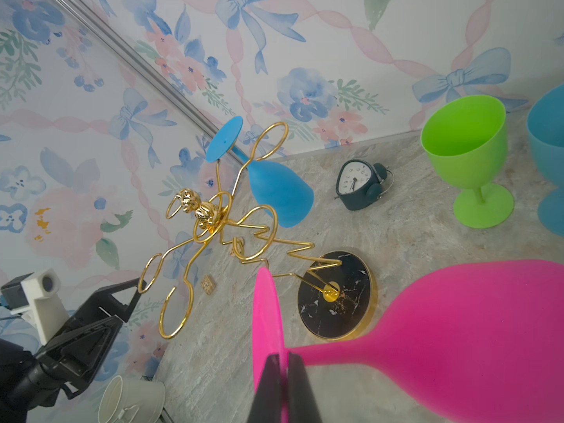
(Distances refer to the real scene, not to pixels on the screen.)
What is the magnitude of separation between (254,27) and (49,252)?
66.1 cm

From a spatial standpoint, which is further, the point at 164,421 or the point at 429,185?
the point at 164,421

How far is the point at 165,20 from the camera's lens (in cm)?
61.1

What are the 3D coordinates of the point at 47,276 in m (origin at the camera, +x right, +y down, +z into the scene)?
(-0.310, 0.082, 0.348)

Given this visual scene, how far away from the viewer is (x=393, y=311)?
13.3cm

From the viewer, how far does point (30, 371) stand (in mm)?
347

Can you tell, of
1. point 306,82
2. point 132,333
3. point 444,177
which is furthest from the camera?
point 132,333

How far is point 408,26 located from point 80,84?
74.9 cm

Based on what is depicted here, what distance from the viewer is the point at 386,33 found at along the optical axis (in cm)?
44.5

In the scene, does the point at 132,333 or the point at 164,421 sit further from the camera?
the point at 132,333

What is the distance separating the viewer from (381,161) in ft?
1.889

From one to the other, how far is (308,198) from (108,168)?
58.3 centimetres

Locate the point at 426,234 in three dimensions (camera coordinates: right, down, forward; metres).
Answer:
(0.240, 0.037, 0.436)

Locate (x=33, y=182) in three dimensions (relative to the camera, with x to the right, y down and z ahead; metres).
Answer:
(-0.564, -0.060, 0.603)

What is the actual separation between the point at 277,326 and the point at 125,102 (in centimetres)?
84.7

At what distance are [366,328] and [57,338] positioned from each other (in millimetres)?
422

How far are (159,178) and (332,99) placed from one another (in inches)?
21.45

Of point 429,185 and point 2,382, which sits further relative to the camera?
point 429,185

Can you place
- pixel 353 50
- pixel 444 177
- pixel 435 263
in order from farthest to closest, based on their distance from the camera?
pixel 353 50, pixel 435 263, pixel 444 177

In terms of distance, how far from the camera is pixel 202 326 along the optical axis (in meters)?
0.700

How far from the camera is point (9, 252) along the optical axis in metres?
0.574

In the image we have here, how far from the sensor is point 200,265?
89.5cm

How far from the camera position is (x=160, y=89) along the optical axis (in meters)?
0.789
